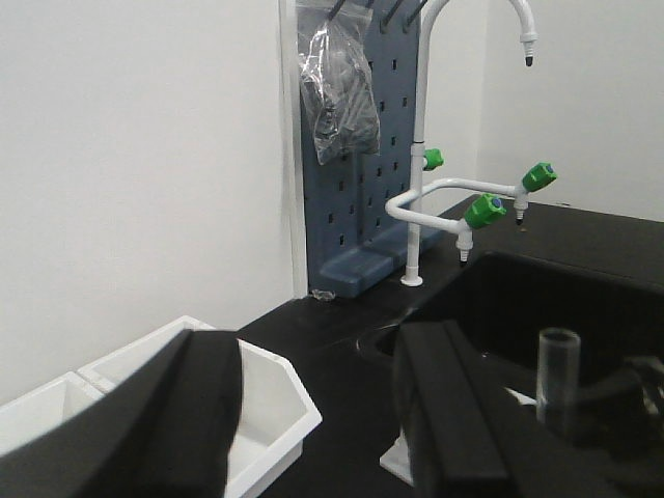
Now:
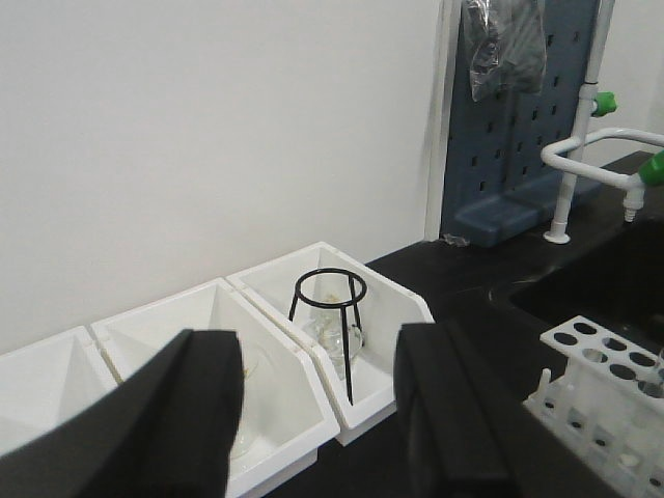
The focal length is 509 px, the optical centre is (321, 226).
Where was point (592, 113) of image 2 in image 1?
[424, 168]
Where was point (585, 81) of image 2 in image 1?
[414, 141]
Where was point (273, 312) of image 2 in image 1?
hidden
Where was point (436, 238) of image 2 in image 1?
[305, 294]
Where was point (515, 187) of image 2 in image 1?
[371, 238]
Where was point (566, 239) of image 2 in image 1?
[420, 281]
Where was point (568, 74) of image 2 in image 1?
[402, 134]
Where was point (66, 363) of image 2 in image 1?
out of view
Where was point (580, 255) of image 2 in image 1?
[433, 295]
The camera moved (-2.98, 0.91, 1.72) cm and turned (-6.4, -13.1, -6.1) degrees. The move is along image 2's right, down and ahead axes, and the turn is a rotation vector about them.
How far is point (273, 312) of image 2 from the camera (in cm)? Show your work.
Match in image 1: hidden, so can't triangulate
Depth ≈ 55.8 cm
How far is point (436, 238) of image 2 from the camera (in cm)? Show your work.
Match in image 1: (305, 294)
Lens distortion: small
With the camera's turn undone = (305, 294) rotated by (6.4, 13.1, 6.1) degrees = (418, 241)
Shift in x = 418 - 436 = -18 px
Pixels from centre = 418 - 321 = 97 px
Depth = (focal length * move right - pixels from centre * move ahead) / shift = (509 * (-2.98) - 97 * 1.72) / (-18) = (-1516.82 - 166.84) / (-18) = -1683.66 / (-18) = 93.5 cm
